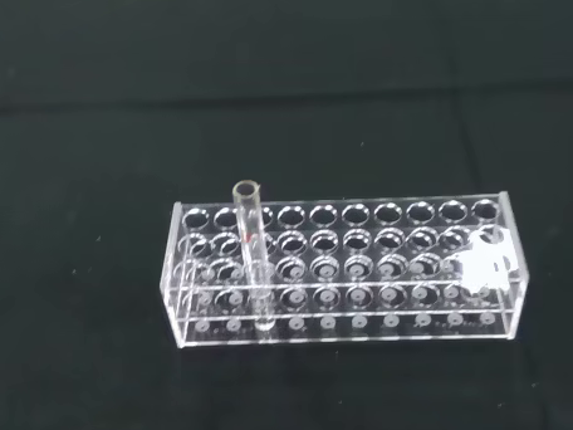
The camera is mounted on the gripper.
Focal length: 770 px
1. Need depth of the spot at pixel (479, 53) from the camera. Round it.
The depth is 81 cm.
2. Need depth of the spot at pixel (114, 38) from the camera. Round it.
The depth is 87 cm.
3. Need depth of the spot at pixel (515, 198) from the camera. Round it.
The depth is 66 cm.
